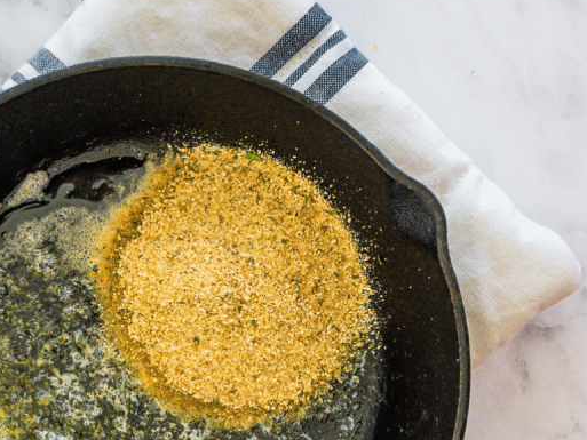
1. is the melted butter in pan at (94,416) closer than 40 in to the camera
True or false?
true
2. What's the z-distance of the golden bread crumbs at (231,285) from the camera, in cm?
48.2 cm from the camera.
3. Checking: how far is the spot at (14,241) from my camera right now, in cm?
Depth: 49.7 cm.
